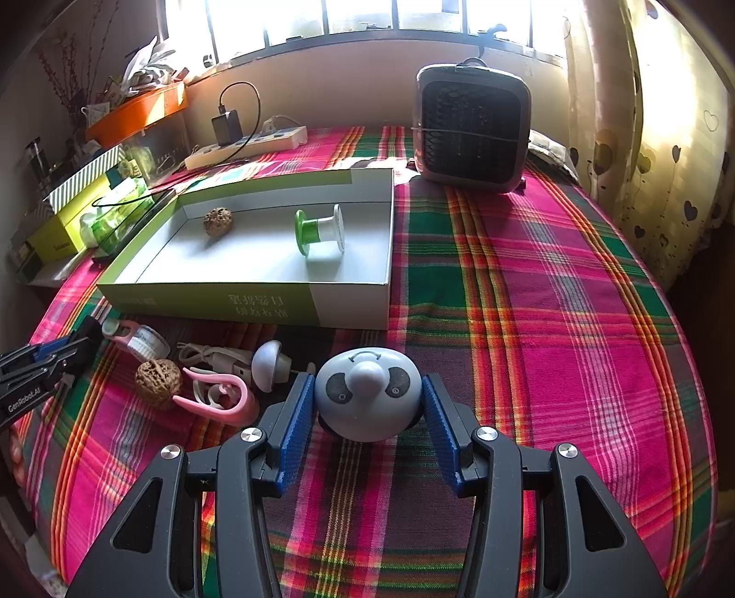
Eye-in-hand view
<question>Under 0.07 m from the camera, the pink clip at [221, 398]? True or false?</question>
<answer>False.</answer>
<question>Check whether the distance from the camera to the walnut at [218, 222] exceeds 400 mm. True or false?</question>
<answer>False.</answer>
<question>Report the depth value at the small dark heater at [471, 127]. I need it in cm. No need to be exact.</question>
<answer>21 cm.</answer>
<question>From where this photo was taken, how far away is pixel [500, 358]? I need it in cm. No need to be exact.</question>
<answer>14 cm.</answer>
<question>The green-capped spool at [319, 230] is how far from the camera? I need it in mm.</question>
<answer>189 mm.</answer>
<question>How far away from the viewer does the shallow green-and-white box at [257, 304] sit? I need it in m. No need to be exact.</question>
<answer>0.15 m.</answer>
